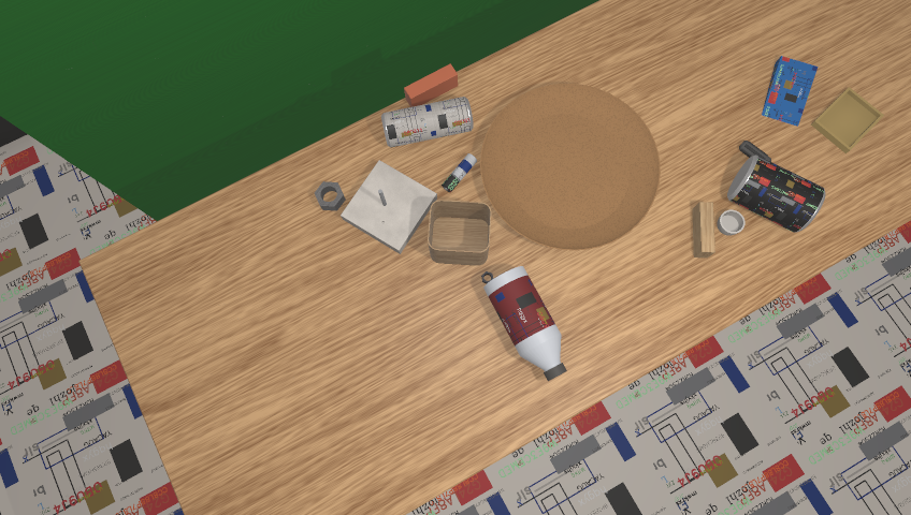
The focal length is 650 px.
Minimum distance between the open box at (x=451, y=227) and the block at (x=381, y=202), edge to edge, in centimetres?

1.5 centimeters

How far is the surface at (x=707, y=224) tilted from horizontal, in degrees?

0°

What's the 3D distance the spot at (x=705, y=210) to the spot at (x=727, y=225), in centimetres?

5.5 centimeters

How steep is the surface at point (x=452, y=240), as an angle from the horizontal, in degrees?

0°

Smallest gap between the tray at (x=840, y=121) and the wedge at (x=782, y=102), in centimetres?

1.8 centimeters

